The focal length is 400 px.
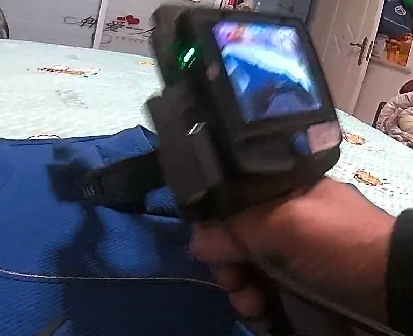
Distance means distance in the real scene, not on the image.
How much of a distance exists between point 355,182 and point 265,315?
47.7 centimetres

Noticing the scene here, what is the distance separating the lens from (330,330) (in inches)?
6.06

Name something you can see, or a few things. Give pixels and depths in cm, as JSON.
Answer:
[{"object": "blue sweater", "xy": [74, 239], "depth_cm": 25.2}]

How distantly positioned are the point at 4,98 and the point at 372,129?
116.0 cm

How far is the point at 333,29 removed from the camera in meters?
3.14

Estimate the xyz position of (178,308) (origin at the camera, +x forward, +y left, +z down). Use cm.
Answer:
(21.5, 1.5, 7.8)

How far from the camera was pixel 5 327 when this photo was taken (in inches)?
6.34

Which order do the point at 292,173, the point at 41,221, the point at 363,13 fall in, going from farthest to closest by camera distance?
the point at 363,13, the point at 41,221, the point at 292,173

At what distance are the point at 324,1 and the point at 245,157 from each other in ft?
11.99

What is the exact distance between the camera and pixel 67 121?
1.699ft

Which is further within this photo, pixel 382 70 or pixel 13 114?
pixel 382 70

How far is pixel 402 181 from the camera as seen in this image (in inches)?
29.63

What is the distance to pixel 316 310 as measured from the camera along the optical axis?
158 mm

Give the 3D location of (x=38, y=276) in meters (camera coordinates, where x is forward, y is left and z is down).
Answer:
(0.204, 0.094, 0.059)

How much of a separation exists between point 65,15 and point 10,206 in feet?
7.28

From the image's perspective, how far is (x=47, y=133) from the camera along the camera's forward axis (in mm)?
455

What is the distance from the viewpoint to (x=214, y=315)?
217mm

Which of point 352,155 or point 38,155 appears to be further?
point 352,155
